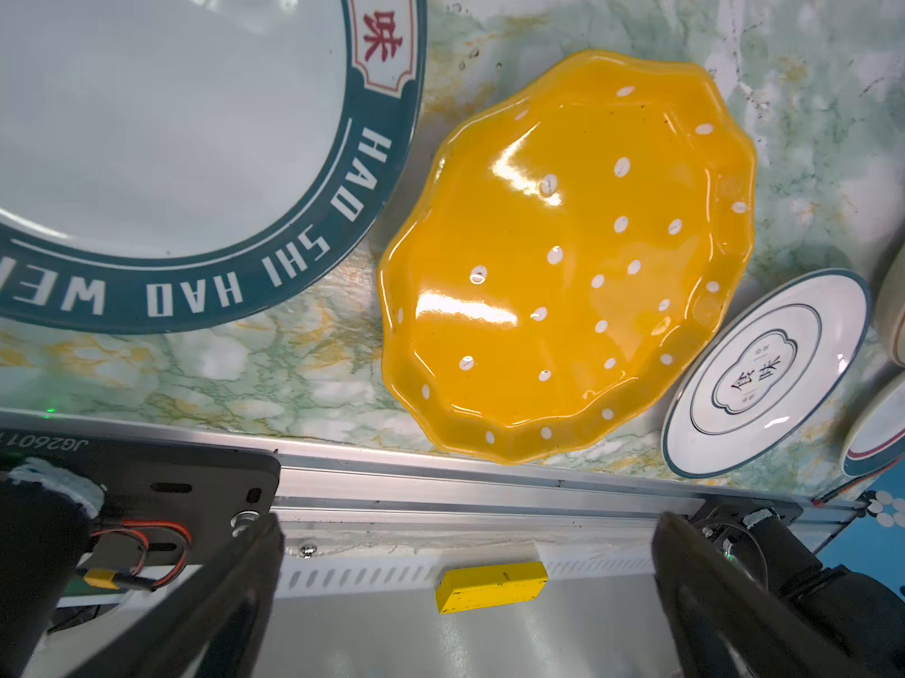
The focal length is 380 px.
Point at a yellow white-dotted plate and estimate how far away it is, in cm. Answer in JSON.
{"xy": [564, 264], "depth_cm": 19.4}
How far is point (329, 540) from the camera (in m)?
0.245
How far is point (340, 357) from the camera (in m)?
0.186
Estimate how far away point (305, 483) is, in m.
0.216
